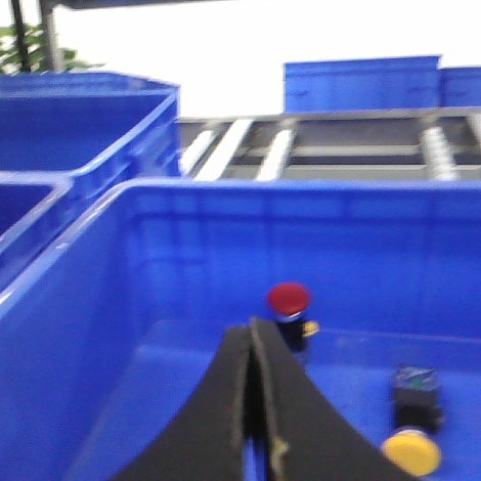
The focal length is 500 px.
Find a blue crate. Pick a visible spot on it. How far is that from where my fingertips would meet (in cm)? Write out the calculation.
Where the fingertips would meet: pixel (251, 361), depth ~ 11.7 cm
Blue crate: pixel (389, 82), depth ~ 119.6 cm
Forward = object depth - fingertip depth = 119.6 - 11.7 = 107.9 cm
Right of the fingertips ~ 33.3 cm
Down from the fingertips ~ -37.0 cm
Straight-line distance = sqrt(forward**2 + right**2 + down**2) = sqrt(107.9**2 + 33.3**2 + (-37.0)**2) = 118.8 cm
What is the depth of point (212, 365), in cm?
9.4
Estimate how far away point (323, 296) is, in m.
0.469
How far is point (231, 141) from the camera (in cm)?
95.0
